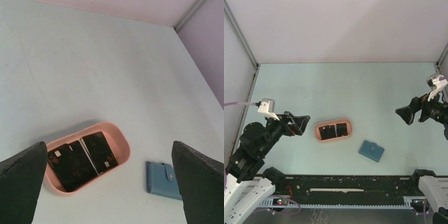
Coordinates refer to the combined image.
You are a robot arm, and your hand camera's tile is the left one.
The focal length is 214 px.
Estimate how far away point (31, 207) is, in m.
0.119
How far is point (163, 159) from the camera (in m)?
0.547
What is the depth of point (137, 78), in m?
0.655
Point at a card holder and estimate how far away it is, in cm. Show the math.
Pixel: (161, 180)
Endpoints: (163, 163), (163, 196)
Span in the image = 196 − 163 = 33 px
Physical span ≈ 7.7 cm
Distance from the camera = focal length × physical span / span in the image = 214 × 7.7 / 33 = 49.9 cm
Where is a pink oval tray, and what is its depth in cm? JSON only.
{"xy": [122, 144], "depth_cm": 48.0}
